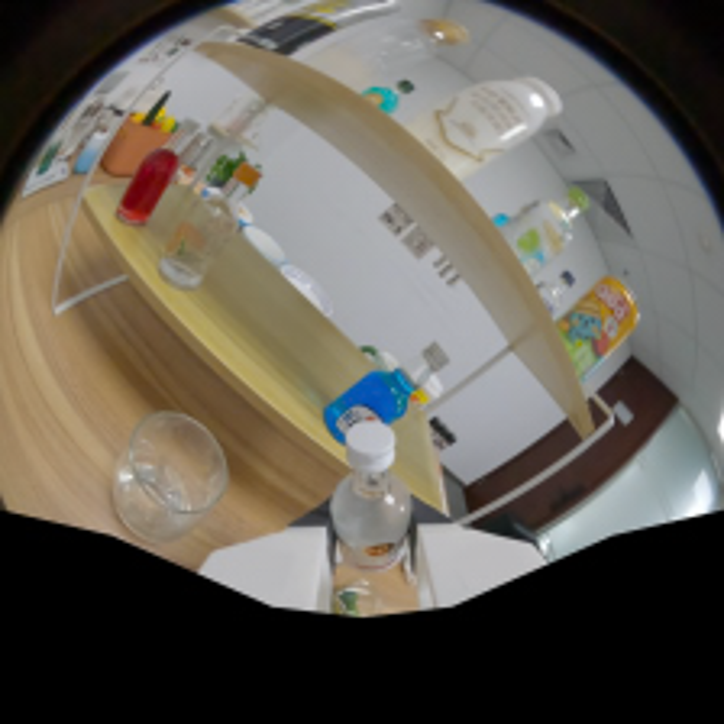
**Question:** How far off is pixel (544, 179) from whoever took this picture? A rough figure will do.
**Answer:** Maybe 1.4 m.

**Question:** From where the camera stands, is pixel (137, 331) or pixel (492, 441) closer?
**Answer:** Pixel (137, 331) is closer.

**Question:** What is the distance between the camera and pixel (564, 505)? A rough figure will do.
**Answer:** It's 1.8 m away.

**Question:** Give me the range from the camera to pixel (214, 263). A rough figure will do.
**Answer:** Maybe 0.2 m.

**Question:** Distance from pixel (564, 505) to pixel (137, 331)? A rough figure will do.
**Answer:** Approximately 2.9 m.

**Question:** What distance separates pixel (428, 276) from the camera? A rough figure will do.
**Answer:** Close to 1.9 m.

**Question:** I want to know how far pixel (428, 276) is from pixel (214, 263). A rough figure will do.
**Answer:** Straight line: 1.8 m.

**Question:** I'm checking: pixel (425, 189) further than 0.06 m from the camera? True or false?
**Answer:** True

